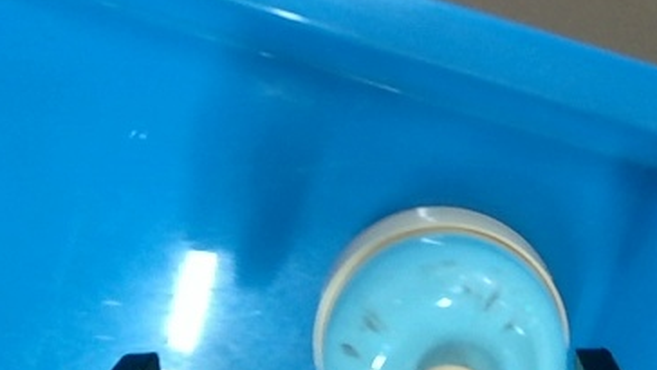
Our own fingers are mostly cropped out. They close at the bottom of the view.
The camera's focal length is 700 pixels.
The distance from the camera to the light blue bell is 0.15 m.
